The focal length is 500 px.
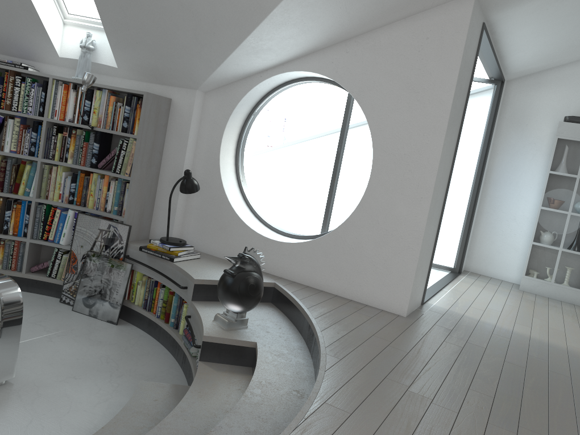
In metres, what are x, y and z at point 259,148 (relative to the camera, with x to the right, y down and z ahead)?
(-2.15, -4.90, 35.44)

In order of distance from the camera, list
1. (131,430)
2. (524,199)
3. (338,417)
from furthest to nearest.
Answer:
(524,199), (131,430), (338,417)

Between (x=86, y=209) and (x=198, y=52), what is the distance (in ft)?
5.96

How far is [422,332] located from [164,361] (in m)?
1.97

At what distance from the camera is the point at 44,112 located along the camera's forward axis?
4.60 meters

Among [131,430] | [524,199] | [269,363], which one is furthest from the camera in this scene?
[524,199]

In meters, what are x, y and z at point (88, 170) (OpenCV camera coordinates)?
(-1.86, -0.44, 4.64)

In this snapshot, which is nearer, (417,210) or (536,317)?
(417,210)

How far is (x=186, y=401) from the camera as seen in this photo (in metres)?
2.75

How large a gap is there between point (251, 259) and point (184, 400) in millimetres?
1031

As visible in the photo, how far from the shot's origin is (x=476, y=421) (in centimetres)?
240

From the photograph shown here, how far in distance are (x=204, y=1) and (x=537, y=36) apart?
10.6ft

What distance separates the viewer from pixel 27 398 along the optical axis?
10.2ft

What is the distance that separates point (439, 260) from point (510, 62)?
23.0 meters

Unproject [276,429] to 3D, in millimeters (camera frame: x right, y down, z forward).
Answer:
(-63, 964, 2321)

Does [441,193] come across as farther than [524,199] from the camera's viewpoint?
No

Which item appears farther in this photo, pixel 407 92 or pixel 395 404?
pixel 407 92

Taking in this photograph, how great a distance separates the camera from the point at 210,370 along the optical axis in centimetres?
316

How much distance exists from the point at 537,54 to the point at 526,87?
870 millimetres

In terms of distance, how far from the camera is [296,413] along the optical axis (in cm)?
250

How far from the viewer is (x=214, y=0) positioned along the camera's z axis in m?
3.47

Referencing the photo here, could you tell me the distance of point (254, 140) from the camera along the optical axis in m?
35.3

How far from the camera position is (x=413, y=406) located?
2.42 meters
